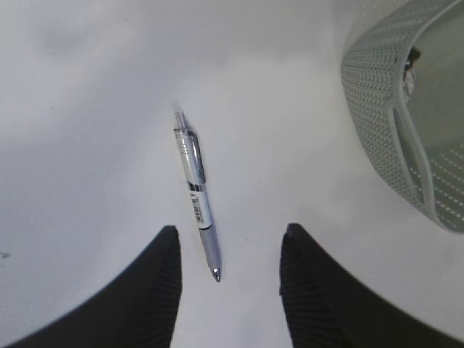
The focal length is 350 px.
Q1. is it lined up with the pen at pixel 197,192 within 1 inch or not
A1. no

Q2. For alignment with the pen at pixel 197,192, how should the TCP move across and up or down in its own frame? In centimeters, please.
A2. 2.3 centimeters to the left, then 6.5 centimeters down

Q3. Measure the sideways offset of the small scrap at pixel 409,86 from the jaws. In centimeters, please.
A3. 14.7 centimeters to the right

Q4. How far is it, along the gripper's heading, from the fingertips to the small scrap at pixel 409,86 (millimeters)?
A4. 183 millimeters

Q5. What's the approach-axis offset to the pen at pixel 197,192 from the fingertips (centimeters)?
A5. 14.3 centimeters

